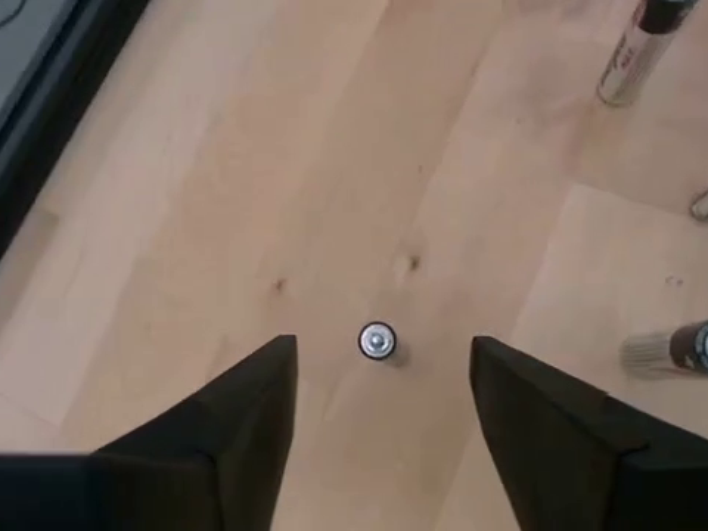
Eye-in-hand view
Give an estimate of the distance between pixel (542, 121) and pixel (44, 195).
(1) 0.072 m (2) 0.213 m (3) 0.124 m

(2)

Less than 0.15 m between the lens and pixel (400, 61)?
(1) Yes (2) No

(2)

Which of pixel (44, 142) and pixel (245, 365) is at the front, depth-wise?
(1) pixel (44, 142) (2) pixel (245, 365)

(2)

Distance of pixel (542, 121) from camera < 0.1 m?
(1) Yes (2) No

(2)

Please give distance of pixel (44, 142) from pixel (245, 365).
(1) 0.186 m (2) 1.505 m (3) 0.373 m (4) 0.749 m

(1)

